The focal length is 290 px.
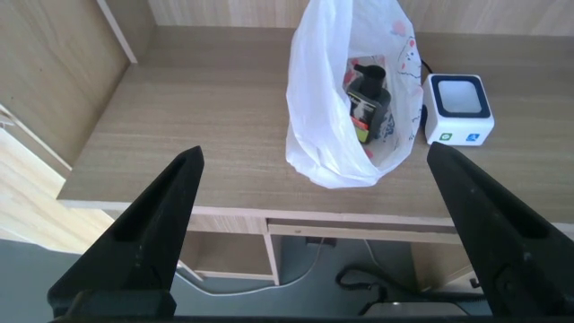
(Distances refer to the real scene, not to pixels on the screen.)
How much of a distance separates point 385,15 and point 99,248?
0.542 meters

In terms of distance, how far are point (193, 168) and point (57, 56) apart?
48.9 cm

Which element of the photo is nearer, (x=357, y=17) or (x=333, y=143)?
(x=333, y=143)

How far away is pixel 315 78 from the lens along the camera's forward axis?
0.376 m

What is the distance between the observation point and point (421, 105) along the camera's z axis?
443 mm

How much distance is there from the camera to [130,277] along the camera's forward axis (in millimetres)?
73

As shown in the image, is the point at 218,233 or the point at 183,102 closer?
the point at 183,102

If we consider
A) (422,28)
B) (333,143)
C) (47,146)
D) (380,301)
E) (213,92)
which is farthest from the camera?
(380,301)

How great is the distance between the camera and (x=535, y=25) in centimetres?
65.3

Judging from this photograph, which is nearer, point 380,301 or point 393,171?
point 393,171

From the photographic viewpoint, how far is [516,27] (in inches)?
25.86

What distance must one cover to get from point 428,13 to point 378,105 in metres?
0.371

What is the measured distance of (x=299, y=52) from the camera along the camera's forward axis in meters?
0.412

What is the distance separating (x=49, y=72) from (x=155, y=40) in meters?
0.255

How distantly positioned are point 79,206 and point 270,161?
0.302 meters

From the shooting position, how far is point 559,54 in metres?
0.640

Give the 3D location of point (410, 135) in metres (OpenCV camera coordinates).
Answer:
(0.174, -0.043, 0.412)

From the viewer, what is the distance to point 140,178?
1.483ft

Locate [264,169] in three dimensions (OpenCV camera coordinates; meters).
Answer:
(-0.034, 0.004, 0.461)

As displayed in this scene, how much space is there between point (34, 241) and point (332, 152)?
1.019m

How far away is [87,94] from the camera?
1.698 ft

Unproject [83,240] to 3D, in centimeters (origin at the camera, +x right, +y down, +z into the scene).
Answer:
(-57.6, 21.0, 83.6)

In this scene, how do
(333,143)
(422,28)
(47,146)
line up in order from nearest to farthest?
1. (333,143)
2. (47,146)
3. (422,28)
